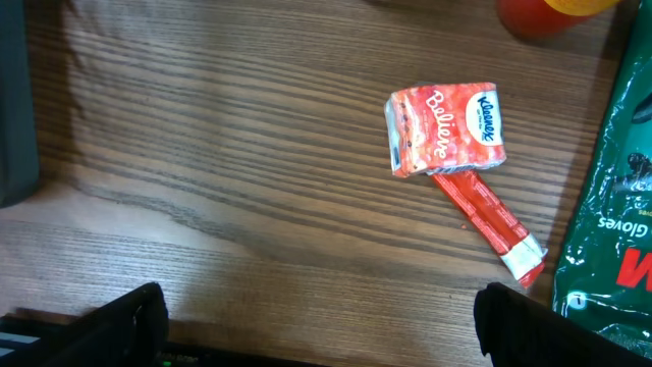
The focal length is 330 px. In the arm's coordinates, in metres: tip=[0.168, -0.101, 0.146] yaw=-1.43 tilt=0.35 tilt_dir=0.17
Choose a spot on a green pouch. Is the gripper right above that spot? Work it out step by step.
Green pouch: at (603, 276)
Spot straight below the gripper: (327, 207)
Gap right in the image: about 0.208 m
Gap up in the image: about -0.048 m
Image right, in the arm's axes = (cos(yaw), sin(yaw)) = (cos(-1.43), sin(-1.43)) = (0.140, -0.990)
Image up, in the arm's axes = (-sin(yaw), cos(yaw)) = (0.990, 0.140)
Move = gap right * image right + gap up * image up = 0.208 * (0.140, -0.990) + (-0.048) * (0.990, 0.140) = (-0.018, -0.213) m
New position = tip + move = (0.168, -0.101) + (-0.018, -0.213) = (0.150, -0.314) m
Length of the move = sqrt((-0.018)^2 + (-0.213)^2) = 0.214 m
Lined up (within 0.02 m)? 0.214 >= 0.02, so no
